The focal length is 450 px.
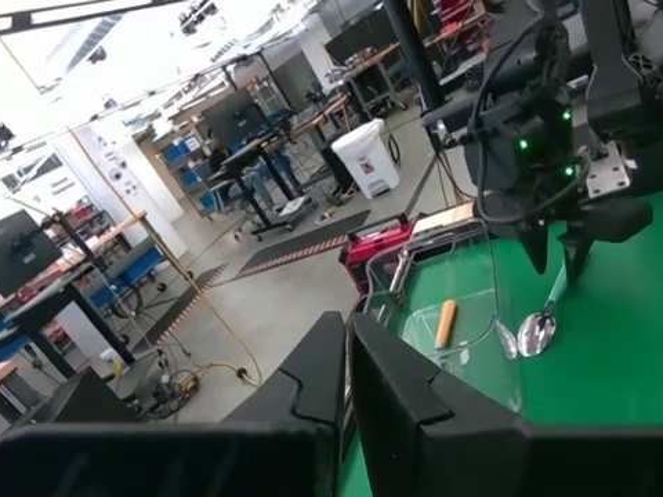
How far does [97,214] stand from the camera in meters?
5.021

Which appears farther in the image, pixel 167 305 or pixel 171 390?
pixel 167 305

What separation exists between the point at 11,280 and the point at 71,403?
3.451ft

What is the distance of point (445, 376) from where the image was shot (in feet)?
0.239

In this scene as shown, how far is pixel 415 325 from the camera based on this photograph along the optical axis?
0.641m

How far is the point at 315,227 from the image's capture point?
433.8 cm

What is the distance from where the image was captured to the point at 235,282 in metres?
4.178

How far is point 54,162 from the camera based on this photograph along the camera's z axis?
4901mm

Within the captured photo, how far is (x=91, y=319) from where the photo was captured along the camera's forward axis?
3.186m

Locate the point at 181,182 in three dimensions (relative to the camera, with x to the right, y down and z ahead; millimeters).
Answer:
(-2024, -884, 5923)

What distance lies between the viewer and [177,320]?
4034 millimetres

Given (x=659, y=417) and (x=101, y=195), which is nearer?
(x=659, y=417)

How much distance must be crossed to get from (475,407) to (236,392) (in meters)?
2.596

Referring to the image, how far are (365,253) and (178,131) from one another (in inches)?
170.64

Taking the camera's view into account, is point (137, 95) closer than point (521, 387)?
No

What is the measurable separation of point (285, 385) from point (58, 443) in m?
0.038

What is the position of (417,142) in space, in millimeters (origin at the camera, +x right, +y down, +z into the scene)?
(925, -1142, 4913)

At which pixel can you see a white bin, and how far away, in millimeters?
(358, 156), 4064 millimeters
